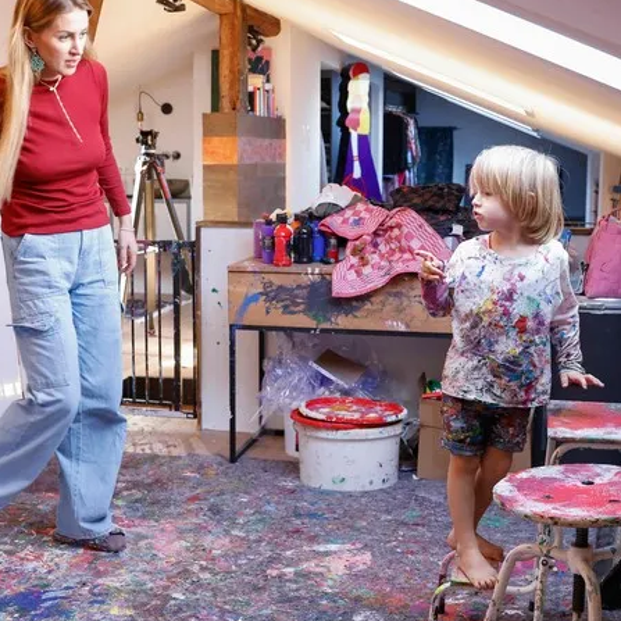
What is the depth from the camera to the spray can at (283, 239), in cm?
383.4
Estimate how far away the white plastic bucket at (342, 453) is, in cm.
359.4
